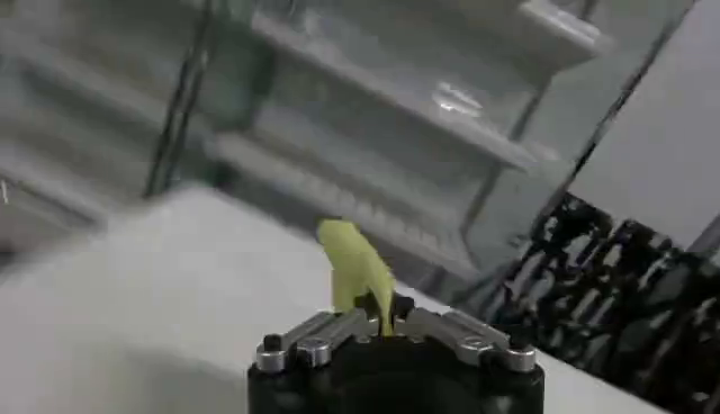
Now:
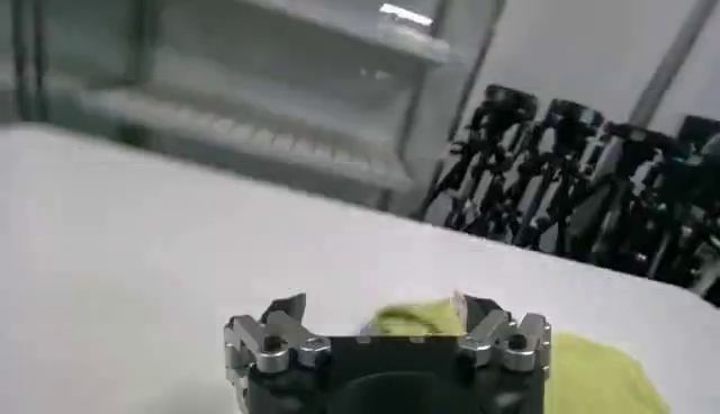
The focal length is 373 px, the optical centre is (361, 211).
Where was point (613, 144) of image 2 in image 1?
[679, 271]
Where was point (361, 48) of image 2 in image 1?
[447, 135]
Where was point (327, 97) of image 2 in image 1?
[406, 171]
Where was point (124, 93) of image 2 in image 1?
[237, 140]
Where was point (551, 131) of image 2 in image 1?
[618, 247]
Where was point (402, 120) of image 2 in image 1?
[470, 205]
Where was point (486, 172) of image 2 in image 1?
[547, 273]
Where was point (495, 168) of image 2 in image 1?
[557, 272]
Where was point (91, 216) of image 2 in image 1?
[261, 291]
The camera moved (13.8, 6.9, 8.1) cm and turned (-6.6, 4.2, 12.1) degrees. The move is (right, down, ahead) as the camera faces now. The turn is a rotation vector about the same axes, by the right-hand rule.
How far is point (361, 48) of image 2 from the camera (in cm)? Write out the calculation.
Match in image 1: (447, 135)
Lens distortion: small
Corrected for the turn = (447, 135) rotated by (6.6, -4.2, -12.1) degrees = (398, 77)
Parallax in x = 398 − 361 = 37 px
Pixels from centre = 398 − 361 = 37 px
Depth = (focal length × move right − pixels from centre × move ahead) ÷ parallax = (373 × 13.8 − 37 × 8.1) ÷ 37 = (5147.4 − 299.7) ÷ 37 = 4847.7 ÷ 37 = 131.0 cm
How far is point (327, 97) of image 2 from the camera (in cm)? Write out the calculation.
Match in image 1: (406, 171)
Lens distortion: small
Corrected for the turn = (406, 171) rotated by (6.6, -4.2, -12.1) degrees = (365, 122)
Parallax in x = 365 − 327 = 38 px
Pixels from centre = 365 − 361 = 4 px
Depth = (focal length × move right − pixels from centre × move ahead) ÷ parallax = (373 × 13.8 − 4 × 8.1) ÷ 38 = (5147.4 − 32.4) ÷ 38 = 5115 ÷ 38 = 134.6 cm
